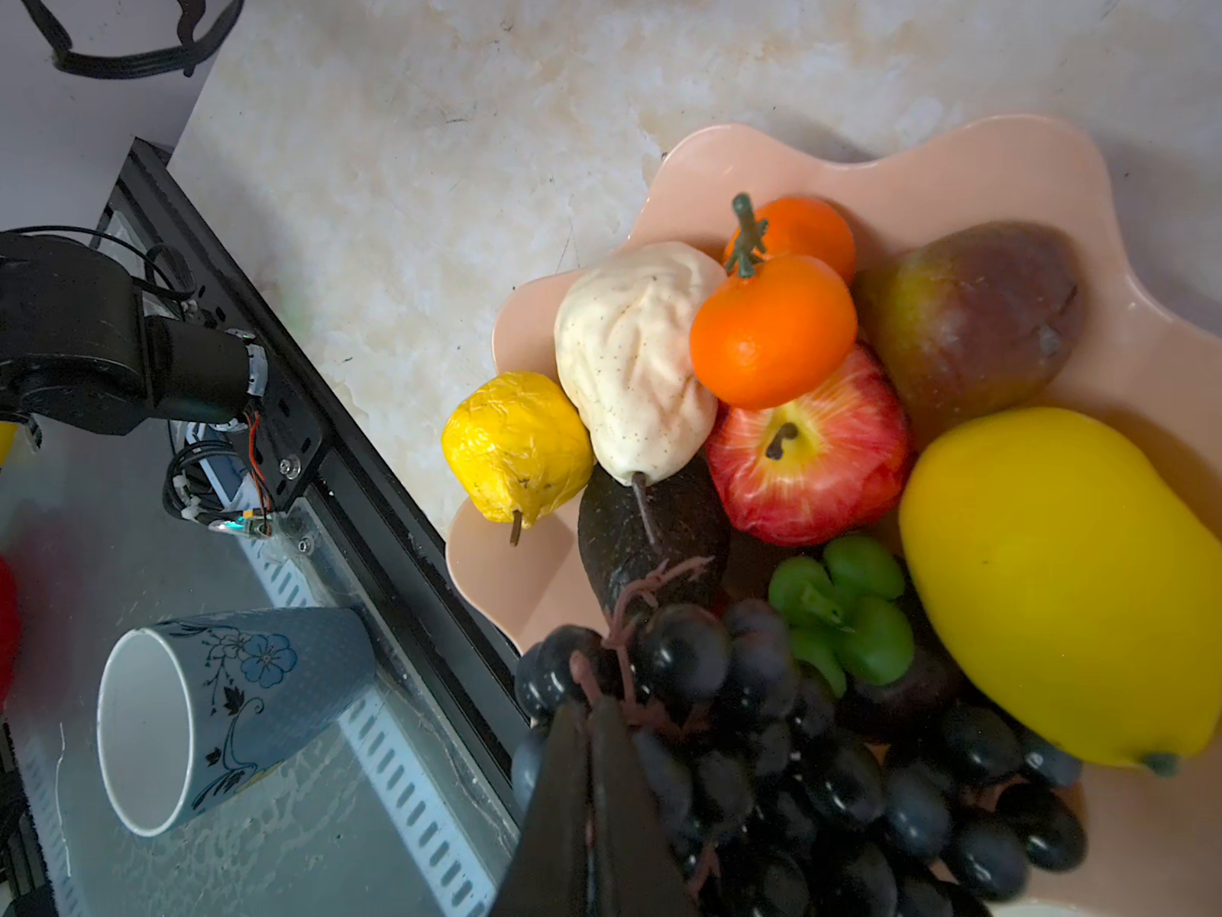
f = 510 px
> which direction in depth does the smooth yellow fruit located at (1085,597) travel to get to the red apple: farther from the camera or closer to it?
Farther.
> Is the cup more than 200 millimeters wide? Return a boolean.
False
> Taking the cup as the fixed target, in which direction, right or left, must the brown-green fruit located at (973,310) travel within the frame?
Left.
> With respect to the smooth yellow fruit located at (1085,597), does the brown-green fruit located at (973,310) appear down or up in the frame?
Up.
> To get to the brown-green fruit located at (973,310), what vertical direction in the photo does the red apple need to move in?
Up.
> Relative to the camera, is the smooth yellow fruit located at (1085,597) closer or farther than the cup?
Closer.
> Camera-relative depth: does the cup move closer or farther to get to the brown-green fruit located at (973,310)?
Closer.
